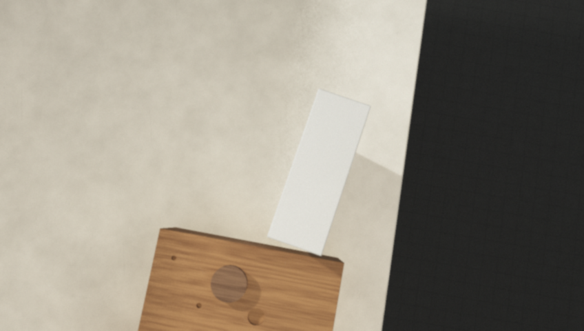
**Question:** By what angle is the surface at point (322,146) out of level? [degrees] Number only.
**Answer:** 0

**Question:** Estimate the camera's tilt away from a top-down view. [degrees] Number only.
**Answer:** 7

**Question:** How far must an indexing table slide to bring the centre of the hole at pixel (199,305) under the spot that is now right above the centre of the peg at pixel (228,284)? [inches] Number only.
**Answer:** 1.7

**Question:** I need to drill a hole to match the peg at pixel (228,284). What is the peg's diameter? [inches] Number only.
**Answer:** 1.6

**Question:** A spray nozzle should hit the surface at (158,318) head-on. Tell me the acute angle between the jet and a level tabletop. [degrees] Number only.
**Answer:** 90

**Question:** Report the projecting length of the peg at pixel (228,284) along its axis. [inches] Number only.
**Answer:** 0.3

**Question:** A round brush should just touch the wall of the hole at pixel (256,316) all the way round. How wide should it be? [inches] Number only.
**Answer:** 0.7

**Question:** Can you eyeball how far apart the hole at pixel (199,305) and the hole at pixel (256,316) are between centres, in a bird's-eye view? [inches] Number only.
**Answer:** 2.6

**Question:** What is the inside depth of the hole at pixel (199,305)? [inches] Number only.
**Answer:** 0.2

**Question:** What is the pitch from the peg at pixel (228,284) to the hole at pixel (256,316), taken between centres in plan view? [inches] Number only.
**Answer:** 1.9

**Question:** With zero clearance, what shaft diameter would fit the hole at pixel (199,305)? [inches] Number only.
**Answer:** 0.2

